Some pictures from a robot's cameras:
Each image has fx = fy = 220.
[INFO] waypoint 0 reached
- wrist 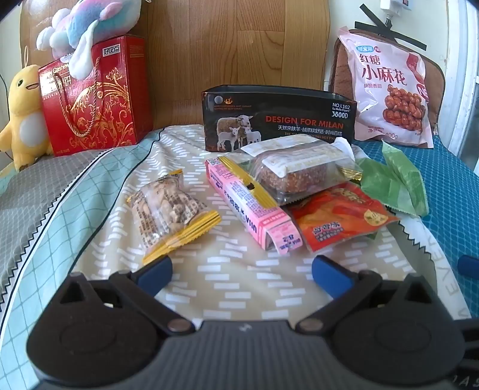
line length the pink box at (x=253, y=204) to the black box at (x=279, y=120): 147 millimetres.
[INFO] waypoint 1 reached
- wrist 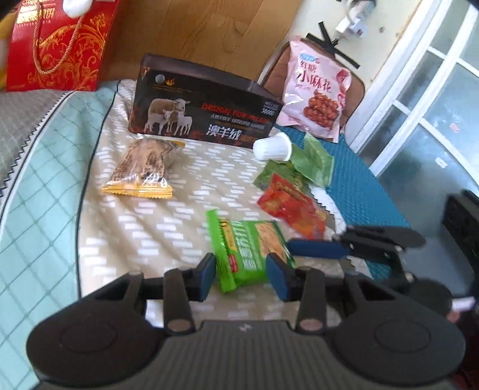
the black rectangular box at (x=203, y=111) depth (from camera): 257 millimetres.
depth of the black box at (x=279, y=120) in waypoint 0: 263 millimetres.
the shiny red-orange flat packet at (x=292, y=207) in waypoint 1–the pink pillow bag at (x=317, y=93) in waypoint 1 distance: 359 millimetres.
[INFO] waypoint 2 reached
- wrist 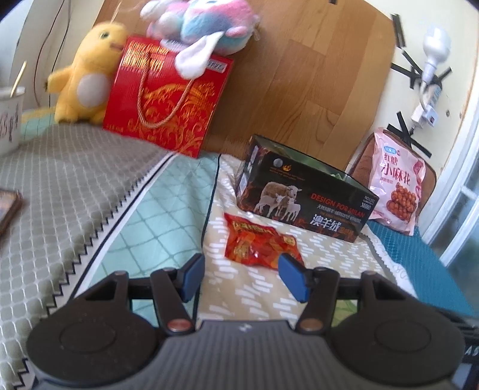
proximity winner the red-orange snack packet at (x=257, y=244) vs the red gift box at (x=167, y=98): The red-orange snack packet.
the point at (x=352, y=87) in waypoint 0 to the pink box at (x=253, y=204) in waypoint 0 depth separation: 186 millimetres.
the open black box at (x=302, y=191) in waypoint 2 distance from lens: 279 millimetres.
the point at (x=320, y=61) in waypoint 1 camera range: 437 millimetres.
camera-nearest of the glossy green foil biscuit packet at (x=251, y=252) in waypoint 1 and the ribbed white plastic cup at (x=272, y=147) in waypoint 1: The glossy green foil biscuit packet.
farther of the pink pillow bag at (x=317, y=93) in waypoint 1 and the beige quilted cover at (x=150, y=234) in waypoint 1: The pink pillow bag.
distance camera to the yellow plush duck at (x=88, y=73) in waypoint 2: 278 millimetres.
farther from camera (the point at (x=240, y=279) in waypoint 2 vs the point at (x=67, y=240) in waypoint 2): The point at (x=240, y=279) in waypoint 2.
